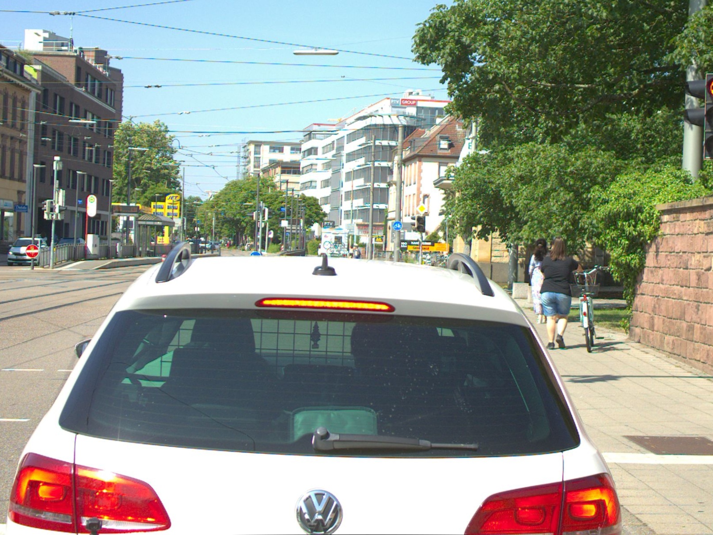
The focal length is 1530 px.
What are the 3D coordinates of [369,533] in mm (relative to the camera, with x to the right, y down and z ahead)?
(31, 615, 3562)

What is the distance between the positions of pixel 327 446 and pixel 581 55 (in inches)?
899

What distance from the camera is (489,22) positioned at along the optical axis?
2604 cm

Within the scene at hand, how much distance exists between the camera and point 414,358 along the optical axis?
12.2ft

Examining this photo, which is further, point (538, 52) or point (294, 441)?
point (538, 52)

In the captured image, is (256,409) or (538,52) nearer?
(256,409)

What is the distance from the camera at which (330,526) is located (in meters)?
3.54

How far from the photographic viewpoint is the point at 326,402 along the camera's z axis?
153 inches

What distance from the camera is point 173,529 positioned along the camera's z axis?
3.64 metres

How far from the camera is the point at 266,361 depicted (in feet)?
12.0

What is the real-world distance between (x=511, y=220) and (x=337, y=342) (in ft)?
159

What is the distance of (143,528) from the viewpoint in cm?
365

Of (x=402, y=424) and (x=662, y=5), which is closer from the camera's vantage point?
(x=402, y=424)

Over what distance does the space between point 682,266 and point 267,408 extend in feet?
56.7

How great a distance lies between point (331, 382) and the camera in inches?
145

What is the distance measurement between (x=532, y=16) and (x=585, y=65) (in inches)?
67.4

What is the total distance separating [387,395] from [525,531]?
499 mm

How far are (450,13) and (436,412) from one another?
24801mm

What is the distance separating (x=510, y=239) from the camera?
5888 cm

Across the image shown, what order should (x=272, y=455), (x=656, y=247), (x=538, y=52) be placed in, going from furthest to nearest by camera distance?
(x=538, y=52) → (x=656, y=247) → (x=272, y=455)

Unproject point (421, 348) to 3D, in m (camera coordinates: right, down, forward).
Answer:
(0.17, 0.20, 3.88)

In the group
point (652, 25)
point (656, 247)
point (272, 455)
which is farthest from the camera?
point (652, 25)

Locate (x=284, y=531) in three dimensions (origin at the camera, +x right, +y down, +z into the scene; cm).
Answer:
(-17, 61, 357)
